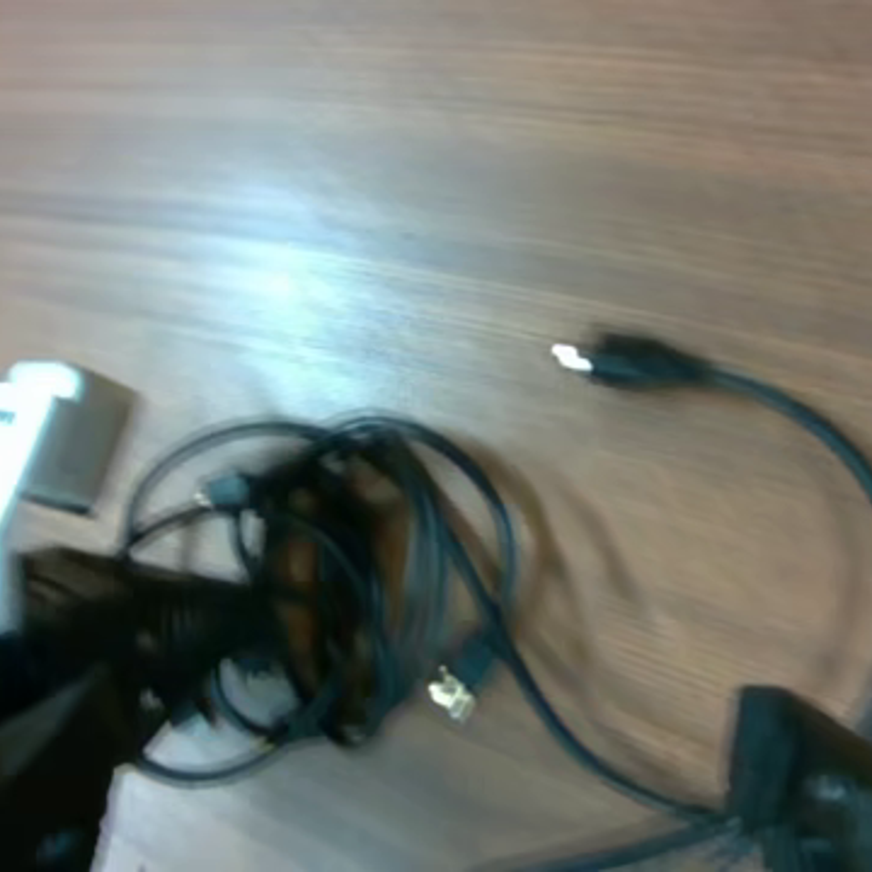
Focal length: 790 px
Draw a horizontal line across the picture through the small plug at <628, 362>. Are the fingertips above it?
No.
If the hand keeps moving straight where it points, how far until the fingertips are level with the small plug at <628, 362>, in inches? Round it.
Estimated 7 inches.
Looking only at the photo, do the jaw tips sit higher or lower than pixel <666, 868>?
In the photo, the jaw tips appear higher than pixel <666, 868>.
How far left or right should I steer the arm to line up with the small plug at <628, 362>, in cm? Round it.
That's 7 centimeters to the right.
